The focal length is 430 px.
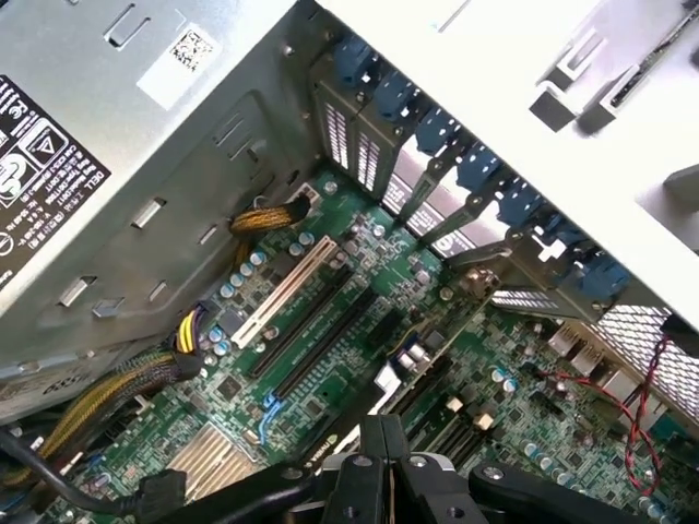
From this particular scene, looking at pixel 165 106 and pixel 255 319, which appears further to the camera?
pixel 255 319

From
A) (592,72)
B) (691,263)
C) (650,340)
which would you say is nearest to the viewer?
(691,263)

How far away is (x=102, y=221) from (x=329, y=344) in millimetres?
157

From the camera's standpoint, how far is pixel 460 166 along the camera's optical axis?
0.158 m

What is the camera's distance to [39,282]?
5.19 inches

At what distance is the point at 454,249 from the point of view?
0.236 metres

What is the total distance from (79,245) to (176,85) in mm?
58

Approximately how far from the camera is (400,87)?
15.3 centimetres

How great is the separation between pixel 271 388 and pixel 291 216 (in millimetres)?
118

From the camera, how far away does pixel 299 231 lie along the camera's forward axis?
27.3cm

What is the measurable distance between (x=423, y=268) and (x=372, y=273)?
0.105 ft

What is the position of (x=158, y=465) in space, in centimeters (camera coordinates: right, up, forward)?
(-11.9, -12.5, 26.7)

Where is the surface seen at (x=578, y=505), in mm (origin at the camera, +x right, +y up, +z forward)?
(46, -48, 86)

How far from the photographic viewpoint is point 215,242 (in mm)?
236

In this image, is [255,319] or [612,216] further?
[255,319]

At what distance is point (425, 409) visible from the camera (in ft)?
0.878

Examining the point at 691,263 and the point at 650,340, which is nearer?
the point at 691,263

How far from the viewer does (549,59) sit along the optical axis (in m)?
0.296

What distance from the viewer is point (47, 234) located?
0.422 ft

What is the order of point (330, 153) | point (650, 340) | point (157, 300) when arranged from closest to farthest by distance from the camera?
point (650, 340)
point (157, 300)
point (330, 153)

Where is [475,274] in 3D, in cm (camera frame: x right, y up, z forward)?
(6.7, -0.4, 22.6)

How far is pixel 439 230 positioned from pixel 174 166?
5.29 inches

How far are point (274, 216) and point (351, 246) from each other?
0.075m
